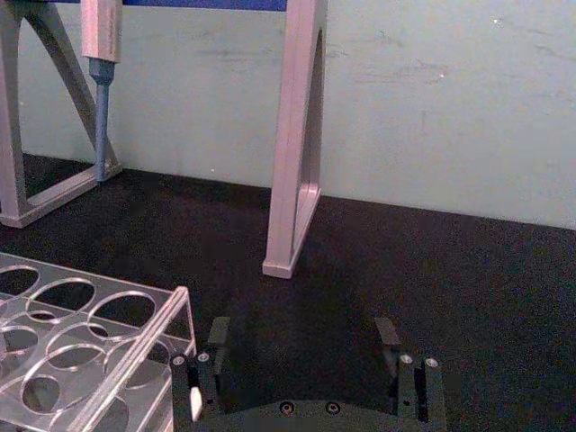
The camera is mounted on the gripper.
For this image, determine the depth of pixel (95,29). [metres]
I'd estimate 0.263 m.
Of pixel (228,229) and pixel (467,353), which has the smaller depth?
Pixel (467,353) is nearer the lens.
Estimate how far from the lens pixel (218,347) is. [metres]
Close to 0.144 m.
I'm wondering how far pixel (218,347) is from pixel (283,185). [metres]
I'd say 0.167 m.
